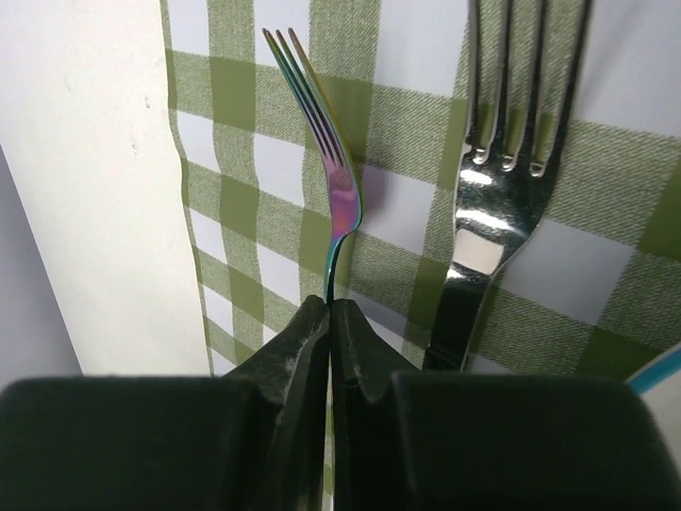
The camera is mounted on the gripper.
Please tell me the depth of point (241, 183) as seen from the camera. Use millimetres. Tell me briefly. Point (241, 183) appears at a camera distance of 175 millimetres.
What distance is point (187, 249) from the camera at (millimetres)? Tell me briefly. Point (187, 249) is at a depth of 229 millimetres.
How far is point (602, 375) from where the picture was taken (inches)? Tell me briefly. The distance between the lens and point (602, 375) is 4.2 inches.
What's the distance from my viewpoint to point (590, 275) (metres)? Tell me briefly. Point (590, 275) is at a depth of 0.100 metres.
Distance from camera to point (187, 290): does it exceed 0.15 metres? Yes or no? Yes
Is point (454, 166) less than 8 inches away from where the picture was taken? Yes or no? Yes
